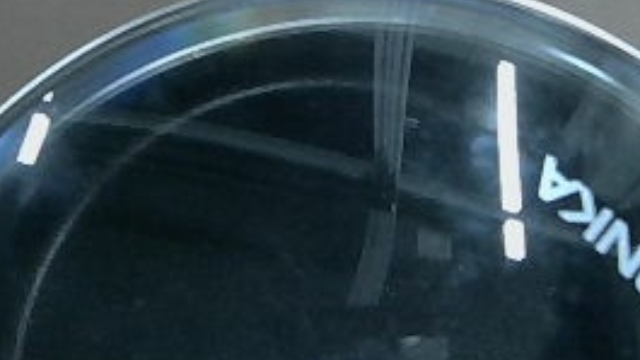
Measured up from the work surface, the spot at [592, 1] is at 0.0 cm.
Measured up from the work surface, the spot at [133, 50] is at 3.9 cm.
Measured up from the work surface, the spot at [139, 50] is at 3.9 cm.
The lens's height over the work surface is 27.5 cm.
